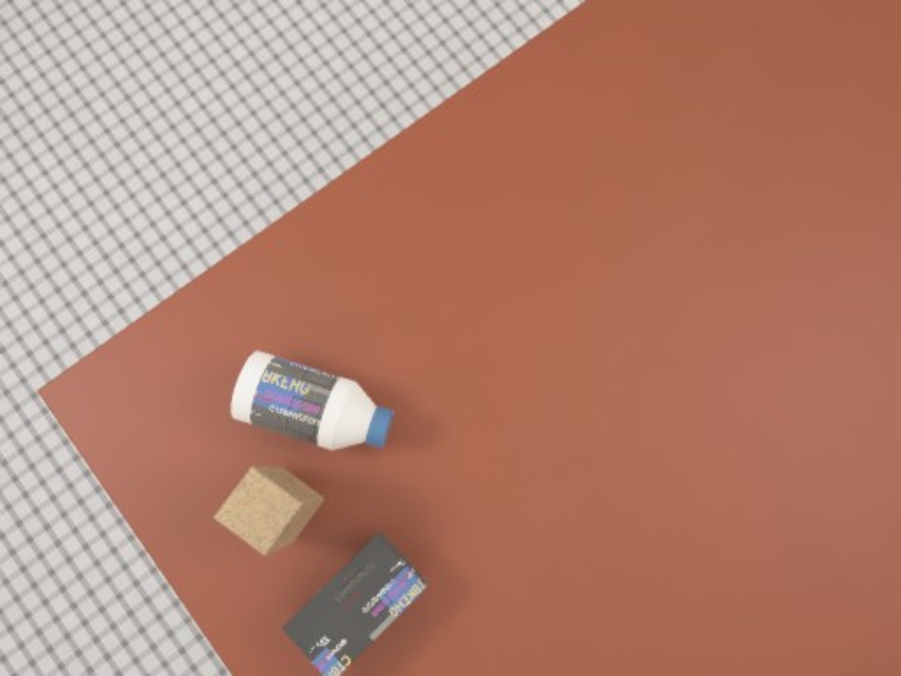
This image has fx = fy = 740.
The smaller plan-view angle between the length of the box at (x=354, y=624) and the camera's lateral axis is 44°.
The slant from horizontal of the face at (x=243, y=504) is 0°.
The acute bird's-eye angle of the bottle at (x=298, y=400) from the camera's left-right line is 18°.
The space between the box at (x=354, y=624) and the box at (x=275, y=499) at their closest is 4 cm.
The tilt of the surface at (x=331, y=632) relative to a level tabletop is 0°.
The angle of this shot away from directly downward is 10°.
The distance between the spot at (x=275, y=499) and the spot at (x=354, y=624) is 12 cm.
